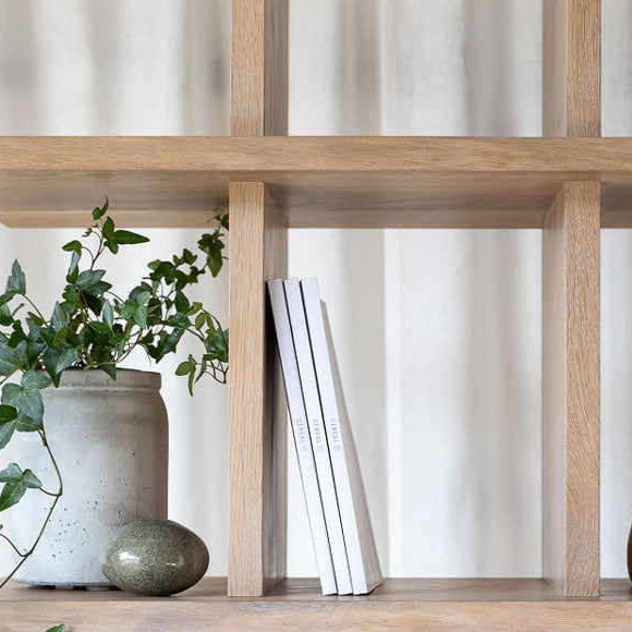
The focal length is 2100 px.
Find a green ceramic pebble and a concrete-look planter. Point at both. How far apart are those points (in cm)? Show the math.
Green ceramic pebble: at (155, 558), depth ≈ 166.8 cm
Concrete-look planter: at (92, 472), depth ≈ 173.9 cm
Offset across the image ≈ 8.6 cm
Depth offset = 173.9 - 166.8 = 7.1 cm
Straight-line distance = √(offset across the image² + depth offset²) = √(8.6² + 7.1²) = 11.2 cm
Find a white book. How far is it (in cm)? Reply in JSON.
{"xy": [302, 435], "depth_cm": 170.1}
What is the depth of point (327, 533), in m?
1.70
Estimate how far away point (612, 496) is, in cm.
231.0
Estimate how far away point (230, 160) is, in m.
1.68
